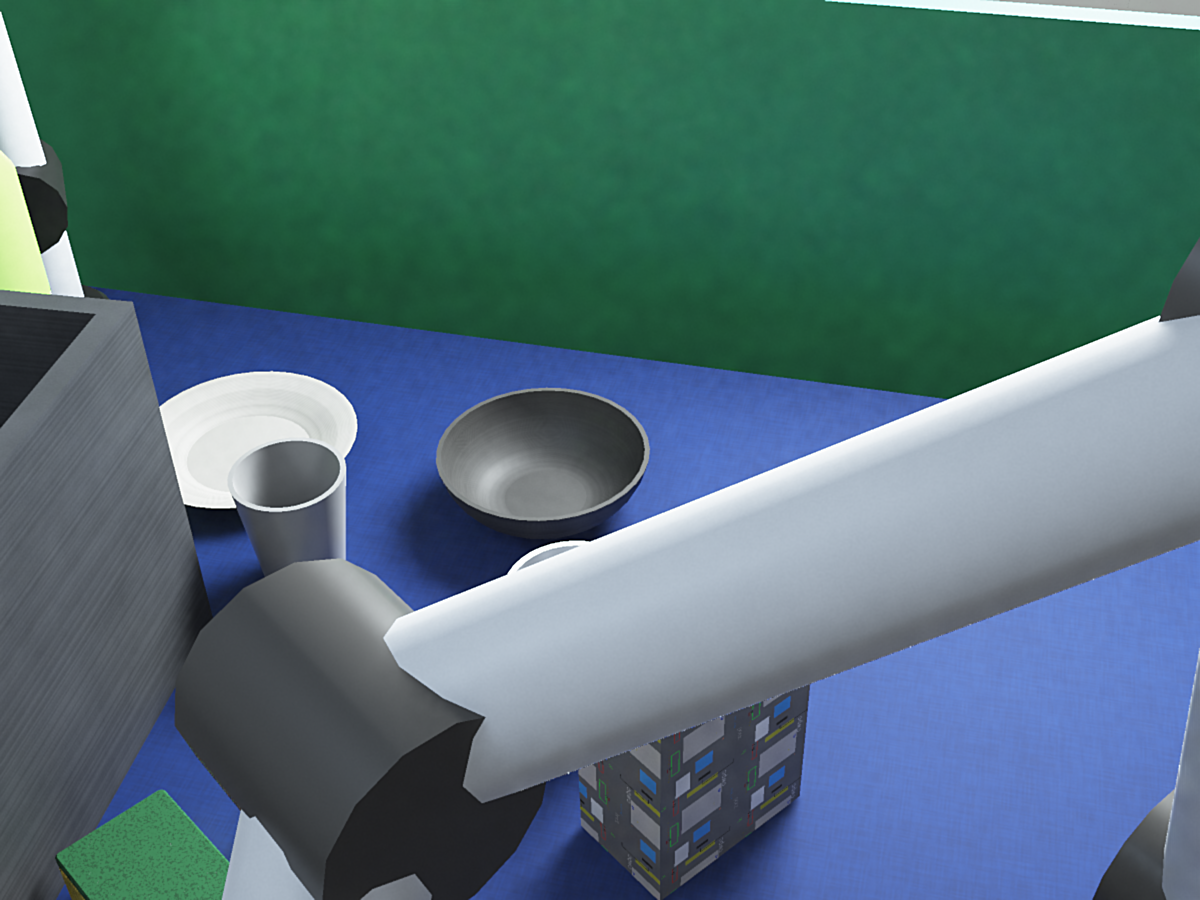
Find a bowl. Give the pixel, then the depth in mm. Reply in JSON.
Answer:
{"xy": [543, 461], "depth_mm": 981}

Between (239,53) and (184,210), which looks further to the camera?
(184,210)

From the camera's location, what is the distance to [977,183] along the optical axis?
3.371 ft

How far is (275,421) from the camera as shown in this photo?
1.022 metres

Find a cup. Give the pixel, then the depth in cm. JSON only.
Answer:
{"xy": [290, 485], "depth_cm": 89.8}

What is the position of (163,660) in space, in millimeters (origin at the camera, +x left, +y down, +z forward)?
(238, 115, 819)

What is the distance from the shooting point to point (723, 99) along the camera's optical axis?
103.8 centimetres

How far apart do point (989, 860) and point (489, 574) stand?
33.3 cm

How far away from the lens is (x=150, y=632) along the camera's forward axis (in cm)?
80.0

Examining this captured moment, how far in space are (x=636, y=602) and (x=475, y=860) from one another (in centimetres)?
8.7

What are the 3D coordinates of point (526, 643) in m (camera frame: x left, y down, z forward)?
(0.018, 0.047, 0.361)

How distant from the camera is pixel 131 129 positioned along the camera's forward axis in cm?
118.3

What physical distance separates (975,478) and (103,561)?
52.1 centimetres

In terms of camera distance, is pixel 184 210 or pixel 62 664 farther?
pixel 184 210

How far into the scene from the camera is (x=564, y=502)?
3.112 feet

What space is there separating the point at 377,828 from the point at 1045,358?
84.8cm

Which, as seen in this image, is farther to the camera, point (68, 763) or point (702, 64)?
point (702, 64)

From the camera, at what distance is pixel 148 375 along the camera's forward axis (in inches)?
30.20

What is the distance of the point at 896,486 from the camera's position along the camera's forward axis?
346 mm
